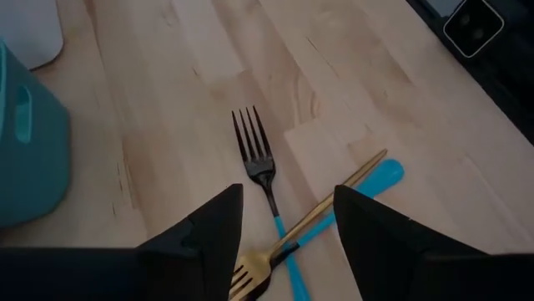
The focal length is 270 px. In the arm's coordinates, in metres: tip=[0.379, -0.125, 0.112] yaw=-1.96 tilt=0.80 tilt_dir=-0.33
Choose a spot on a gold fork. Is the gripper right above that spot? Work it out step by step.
Gold fork: pixel (301, 224)
Where the gripper would land: (291, 239)
Error right in the image ≈ 0.009 m
Error up in the image ≈ 0.010 m
Image right, in the arm's axes = (cos(yaw), sin(yaw)) = (cos(-1.96), sin(-1.96)) = (-0.379, -0.925)
Image up, in the arm's axes = (-sin(yaw), cos(yaw)) = (0.925, -0.379)
Move = error right × image right + error up × image up = 0.009 × (-0.379, -0.925) + 0.010 × (0.925, -0.379) = (0.006, -0.012) m
Goal = tip + move = (0.379, -0.125) + (0.006, -0.012) = (0.385, -0.137) m
Distance to move = √(0.006² + (-0.012)²) = 0.013 m
Lined up (within 0.02 m)? 0.013 < 0.02, so yes
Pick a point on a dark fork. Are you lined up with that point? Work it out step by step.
Dark fork: pixel (257, 159)
Where the gripper would land: (291, 239)
Error right in the image ≈ -0.026 m
Error up in the image ≈ 0.065 m
Image right, in the arm's axes = (cos(yaw), sin(yaw)) = (cos(-1.96), sin(-1.96)) = (-0.379, -0.925)
Image up, in the arm's axes = (-sin(yaw), cos(yaw)) = (0.925, -0.379)
Move = error right × image right + error up × image up = -0.026 × (-0.379, -0.925) + 0.065 × (0.925, -0.379) = (0.070, -0.001) m
Goal = tip + move = (0.379, -0.125) + (0.070, -0.001) = (0.449, -0.126) m
Distance to move = √(0.070² + (-0.001)²) = 0.070 m
Lined up (within 0.02 m)? 0.070 ≥ 0.02, so no
